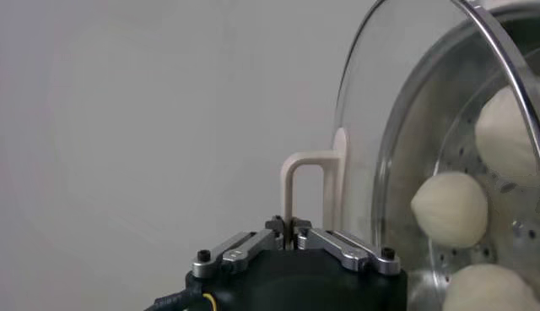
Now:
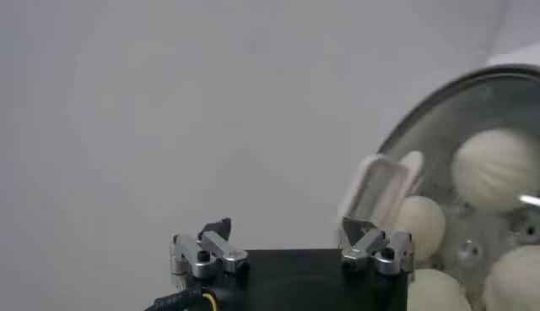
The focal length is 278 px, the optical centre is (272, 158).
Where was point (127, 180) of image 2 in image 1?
[153, 216]
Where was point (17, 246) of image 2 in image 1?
[78, 299]
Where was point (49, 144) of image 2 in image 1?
[72, 201]
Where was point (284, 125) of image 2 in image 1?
[289, 117]
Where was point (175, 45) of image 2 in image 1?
[154, 68]
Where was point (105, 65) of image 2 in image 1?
[95, 111]
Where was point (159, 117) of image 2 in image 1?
[162, 147]
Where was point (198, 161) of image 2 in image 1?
[213, 179]
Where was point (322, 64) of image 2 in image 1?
[312, 38]
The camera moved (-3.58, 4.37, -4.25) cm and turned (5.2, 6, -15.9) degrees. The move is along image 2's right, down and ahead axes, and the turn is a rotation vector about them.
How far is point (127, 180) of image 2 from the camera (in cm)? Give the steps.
Match in image 1: (153, 216)
Lens distortion: small
Corrected for the turn = (153, 216) rotated by (-5.2, -6, 15.9) degrees = (98, 205)
Parallax in x = 98 - 127 = -29 px
Pixels from centre = 98 - 272 = -174 px
Depth = (focal length * move right - pixels from centre * move ahead) / parallax = (278 * (-3.58) - (-174) * (-4.25)) / (-29) = (-995.24 - 739.5) / (-29) = -1734.74 / (-29) = 59.8 cm
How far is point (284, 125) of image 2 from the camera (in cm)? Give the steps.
Match in image 1: (289, 117)
Lens distortion: small
Corrected for the turn = (289, 117) rotated by (-5.2, -6, 15.9) degrees = (267, 144)
Parallax in y = 144 - 125 = 19 px
Pixels from centre = 144 - 158 = -14 px
Depth = (focal length * move down - pixels from centre * move ahead) / parallax = (278 * 4.37 - (-14) * (-4.25)) / 19 = (1214.86 - 59.5) / 19 = 1155.36 / 19 = 60.8 cm
